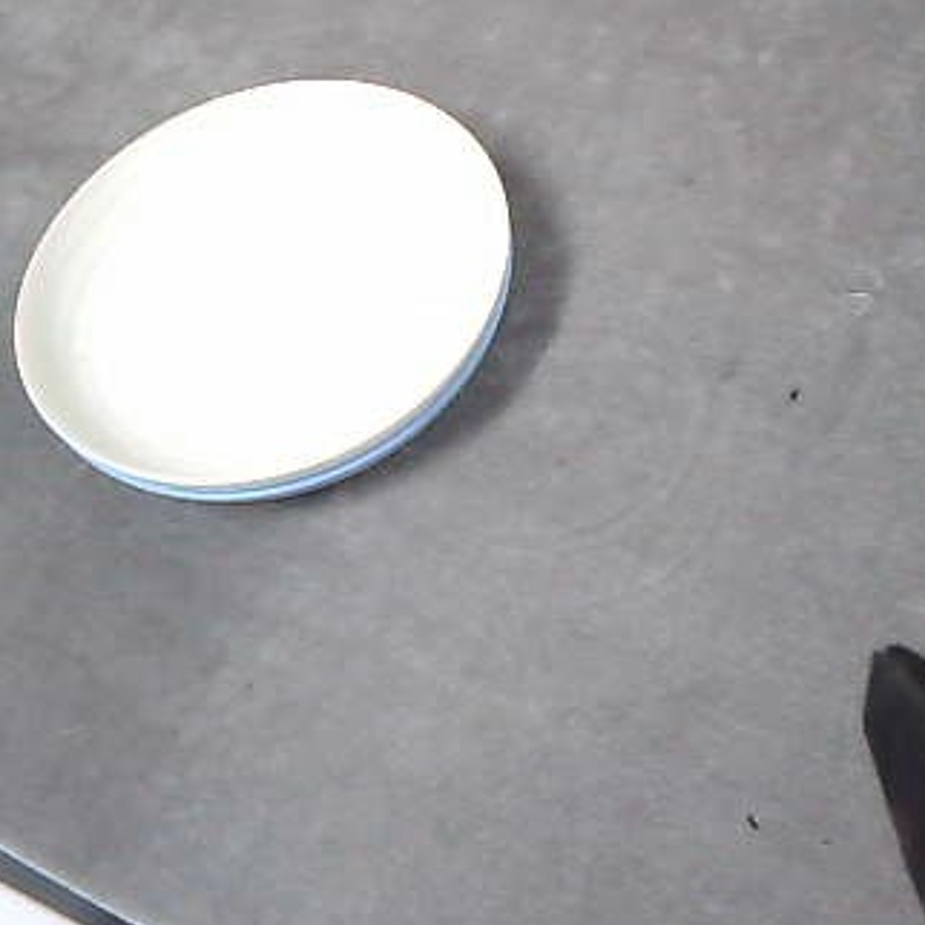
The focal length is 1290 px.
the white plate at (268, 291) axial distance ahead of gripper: 40 cm
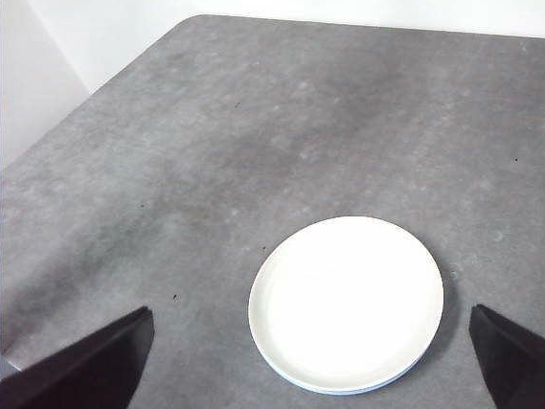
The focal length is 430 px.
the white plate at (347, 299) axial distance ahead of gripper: 30 cm
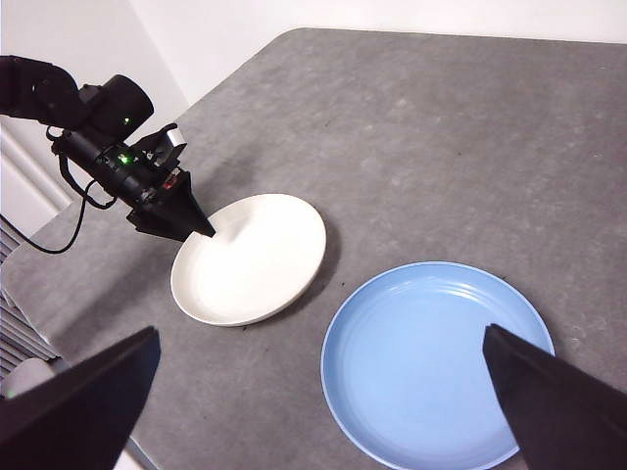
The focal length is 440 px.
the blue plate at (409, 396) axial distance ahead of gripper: 21 cm
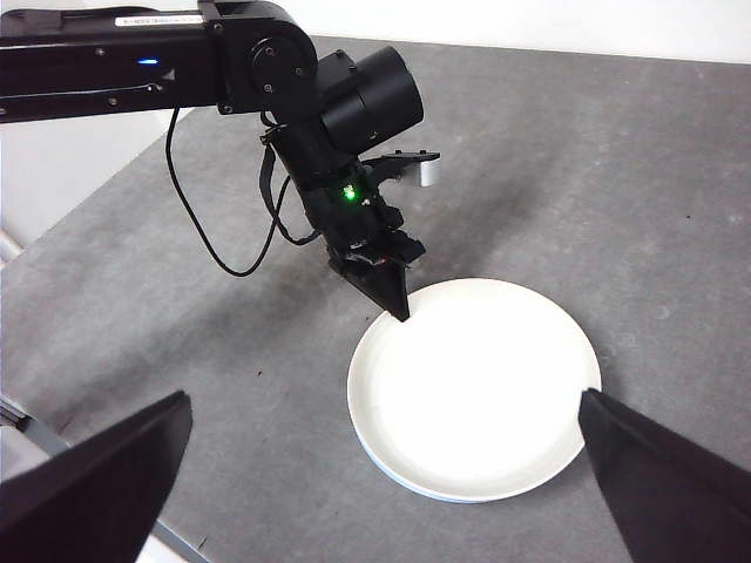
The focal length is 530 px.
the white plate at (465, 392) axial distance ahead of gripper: 29 cm
